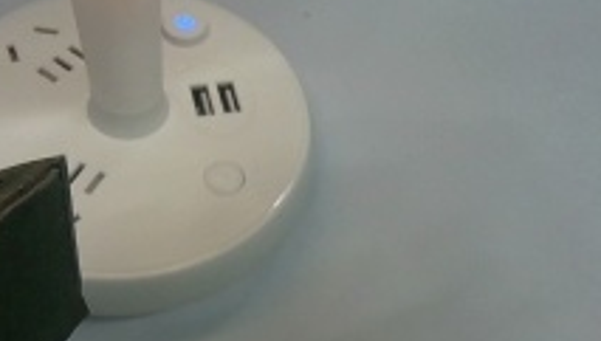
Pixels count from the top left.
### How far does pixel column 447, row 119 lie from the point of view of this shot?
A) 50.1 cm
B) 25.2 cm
B) 25.2 cm

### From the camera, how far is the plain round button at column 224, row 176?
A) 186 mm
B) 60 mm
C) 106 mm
A) 186 mm

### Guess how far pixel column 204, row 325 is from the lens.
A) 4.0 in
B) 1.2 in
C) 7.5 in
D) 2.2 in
C) 7.5 in

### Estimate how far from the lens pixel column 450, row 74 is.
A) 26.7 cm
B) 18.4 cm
A) 26.7 cm

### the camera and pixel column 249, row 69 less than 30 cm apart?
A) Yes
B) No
A) Yes

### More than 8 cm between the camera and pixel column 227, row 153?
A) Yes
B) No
A) Yes

